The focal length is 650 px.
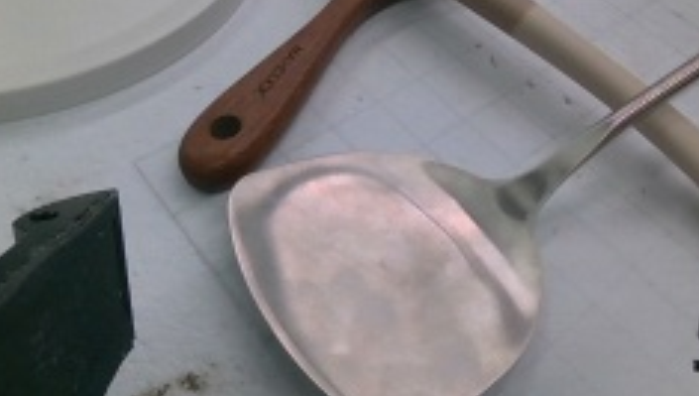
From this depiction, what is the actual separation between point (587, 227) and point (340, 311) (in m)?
0.084

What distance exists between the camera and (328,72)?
0.228m

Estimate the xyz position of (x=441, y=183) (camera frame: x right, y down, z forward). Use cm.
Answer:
(2.8, -0.5, 19.4)

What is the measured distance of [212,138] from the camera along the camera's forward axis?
19.0 cm

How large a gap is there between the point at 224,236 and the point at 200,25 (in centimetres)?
8.4

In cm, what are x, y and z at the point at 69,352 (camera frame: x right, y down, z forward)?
(-3.4, 1.9, 7.9)

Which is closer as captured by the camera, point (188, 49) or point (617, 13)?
point (188, 49)

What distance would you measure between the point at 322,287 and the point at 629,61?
6.18 inches

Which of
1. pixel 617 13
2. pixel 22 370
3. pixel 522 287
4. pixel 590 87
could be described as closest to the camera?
pixel 22 370

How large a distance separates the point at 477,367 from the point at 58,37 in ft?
0.546

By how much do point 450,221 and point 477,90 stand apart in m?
0.065

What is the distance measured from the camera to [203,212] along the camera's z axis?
19.0cm

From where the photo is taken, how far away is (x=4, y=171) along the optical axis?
0.192m

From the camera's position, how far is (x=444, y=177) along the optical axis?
197 mm

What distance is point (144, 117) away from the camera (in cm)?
20.8

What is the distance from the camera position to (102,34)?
213mm

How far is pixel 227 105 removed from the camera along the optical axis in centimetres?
19.7

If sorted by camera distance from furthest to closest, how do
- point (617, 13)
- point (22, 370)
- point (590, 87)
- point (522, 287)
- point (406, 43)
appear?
point (617, 13) > point (406, 43) > point (590, 87) > point (522, 287) > point (22, 370)

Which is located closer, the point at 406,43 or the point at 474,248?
the point at 474,248

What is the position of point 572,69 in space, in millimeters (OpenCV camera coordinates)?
(73, -42, 211)

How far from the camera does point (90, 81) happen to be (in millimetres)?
205

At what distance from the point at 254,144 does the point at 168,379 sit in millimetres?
70

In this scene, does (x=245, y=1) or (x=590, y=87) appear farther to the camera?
(x=245, y=1)
